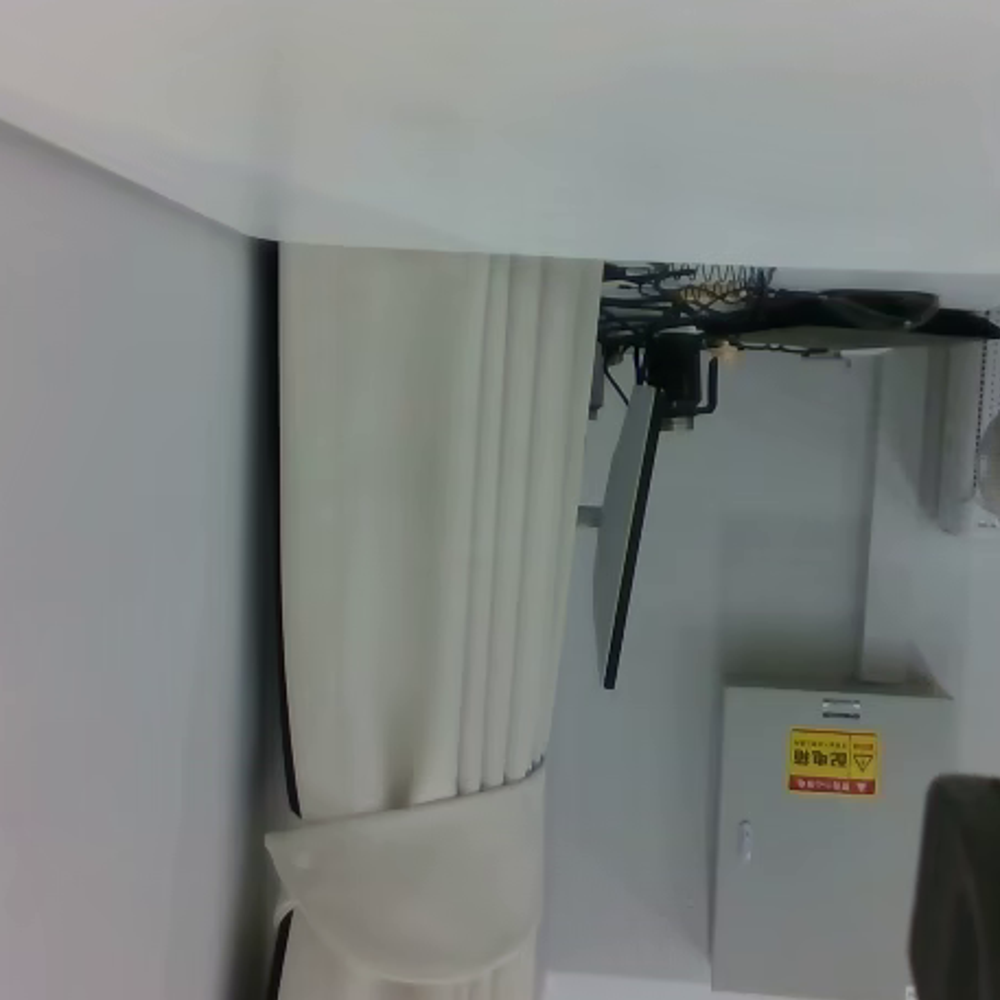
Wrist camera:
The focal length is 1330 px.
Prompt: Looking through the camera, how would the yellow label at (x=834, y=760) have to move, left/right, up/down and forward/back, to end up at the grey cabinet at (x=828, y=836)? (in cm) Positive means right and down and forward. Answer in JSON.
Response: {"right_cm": -1.4, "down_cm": 19.0, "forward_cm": 1.4}

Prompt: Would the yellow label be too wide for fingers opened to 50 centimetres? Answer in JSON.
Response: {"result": false}

